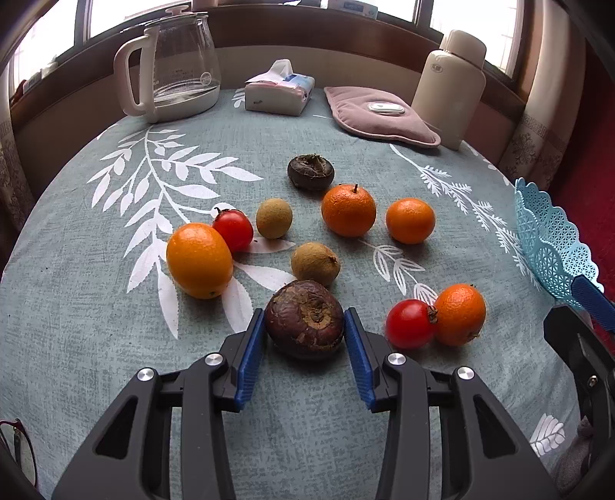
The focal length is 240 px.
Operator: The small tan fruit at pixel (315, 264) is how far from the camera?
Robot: about 13.1 cm
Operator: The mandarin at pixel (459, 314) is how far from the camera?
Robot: about 10.8 cm
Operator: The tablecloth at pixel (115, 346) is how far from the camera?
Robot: about 9.7 cm
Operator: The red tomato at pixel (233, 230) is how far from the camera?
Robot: about 14.2 cm
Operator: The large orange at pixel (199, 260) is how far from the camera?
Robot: about 11.2 cm
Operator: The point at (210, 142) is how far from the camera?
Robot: about 23.8 cm
